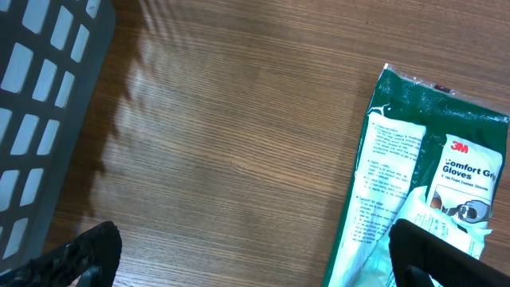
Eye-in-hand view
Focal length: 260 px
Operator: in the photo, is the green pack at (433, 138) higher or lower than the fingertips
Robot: The green pack at (433, 138) is higher in the photo.
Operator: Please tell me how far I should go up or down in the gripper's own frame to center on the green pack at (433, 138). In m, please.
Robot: The gripper's vertical error to the green pack at (433, 138), expressed in its own frame, is 0.024 meters down.
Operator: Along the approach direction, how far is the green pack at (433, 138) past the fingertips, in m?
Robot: 0.139 meters.
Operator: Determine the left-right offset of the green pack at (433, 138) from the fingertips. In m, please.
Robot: 0.162 meters to the right to line up with the green pack at (433, 138).
